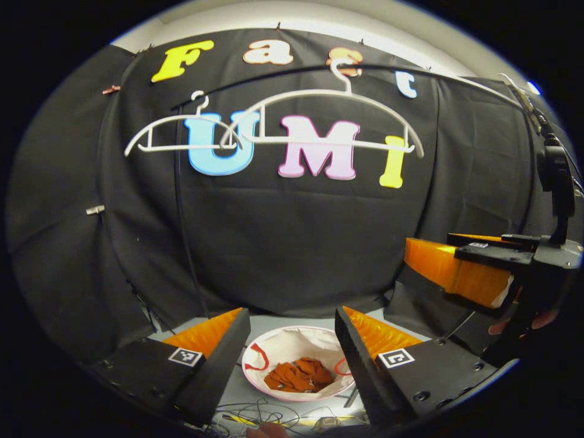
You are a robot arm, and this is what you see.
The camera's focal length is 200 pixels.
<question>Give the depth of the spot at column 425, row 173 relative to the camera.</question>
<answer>34.8 inches</answer>
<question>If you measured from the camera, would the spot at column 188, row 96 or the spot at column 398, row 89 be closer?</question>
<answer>the spot at column 188, row 96</answer>
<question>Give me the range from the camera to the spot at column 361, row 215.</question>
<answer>36.0 inches</answer>
